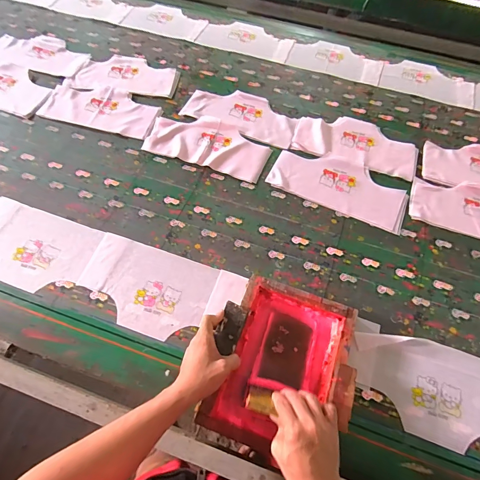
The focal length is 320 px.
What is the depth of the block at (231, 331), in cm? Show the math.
Opposite edges: (239, 305), (220, 354)
Actual span ~ 9.0 cm
Apparent span = sqrt((239 - 220)**2 + (354 - 305)**2) = 53 px
Depth = focal length * actual span / apparent span = 320 * 9.0 / 53 = 54.3 cm
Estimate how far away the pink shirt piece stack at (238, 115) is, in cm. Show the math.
Opposite edges: (190, 96), (293, 130)
Actual span ~ 29.7 cm
Apparent span = sqrt((293 - 190)**2 + (130 - 96)**2) = 108 px
Depth = focal length * actual span / apparent span = 320 * 29.7 / 108 = 88.0 cm
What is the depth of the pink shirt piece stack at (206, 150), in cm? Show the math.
Opposite edges: (153, 127), (267, 161)
Actual span ~ 30.2 cm
Apparent span = sqrt((267 - 153)**2 + (161 - 127)**2) = 119 px
Depth = focal length * actual span / apparent span = 320 * 30.2 / 119 = 81.2 cm
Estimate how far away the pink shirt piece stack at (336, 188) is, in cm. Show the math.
Opposite edges: (277, 158), (405, 210)
Actual span ~ 33.3 cm
Apparent span = sqrt((405 - 277)**2 + (210 - 158)**2) = 138 px
Depth = focal length * actual span / apparent span = 320 * 33.3 / 138 = 77.2 cm
